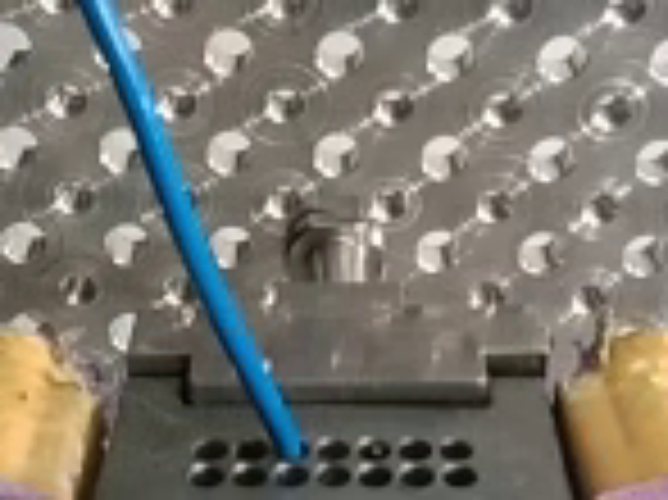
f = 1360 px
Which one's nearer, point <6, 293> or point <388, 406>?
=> point <388, 406>
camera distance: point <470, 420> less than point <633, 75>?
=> yes
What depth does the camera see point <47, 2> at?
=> 23.8cm
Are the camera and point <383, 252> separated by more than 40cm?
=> no
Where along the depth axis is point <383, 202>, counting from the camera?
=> 25.9cm
